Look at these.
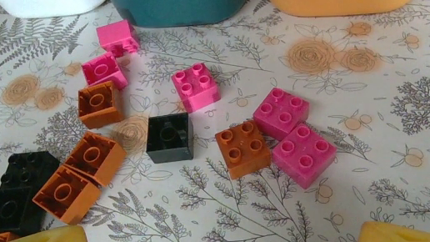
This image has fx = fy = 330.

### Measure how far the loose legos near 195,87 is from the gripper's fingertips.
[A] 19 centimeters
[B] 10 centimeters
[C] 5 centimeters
[A] 19 centimeters

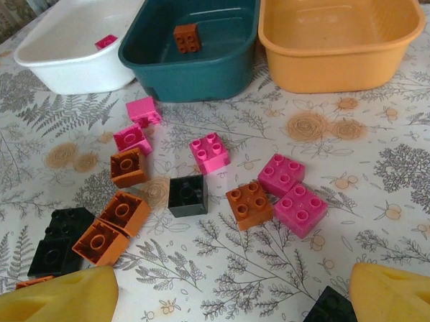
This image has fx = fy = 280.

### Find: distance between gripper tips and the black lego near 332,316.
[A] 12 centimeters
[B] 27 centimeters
[A] 12 centimeters

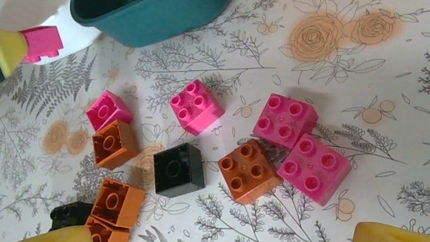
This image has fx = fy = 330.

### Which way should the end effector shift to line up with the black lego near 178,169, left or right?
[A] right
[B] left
[B] left

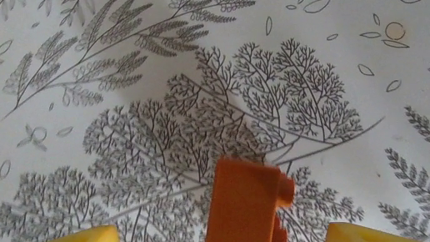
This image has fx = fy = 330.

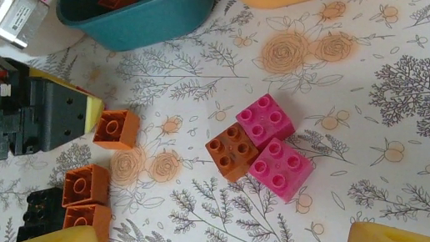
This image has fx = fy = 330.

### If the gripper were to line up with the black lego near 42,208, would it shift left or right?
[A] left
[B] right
[A] left

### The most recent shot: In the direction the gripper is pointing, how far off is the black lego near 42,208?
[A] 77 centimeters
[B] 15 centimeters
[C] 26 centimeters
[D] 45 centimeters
[B] 15 centimeters

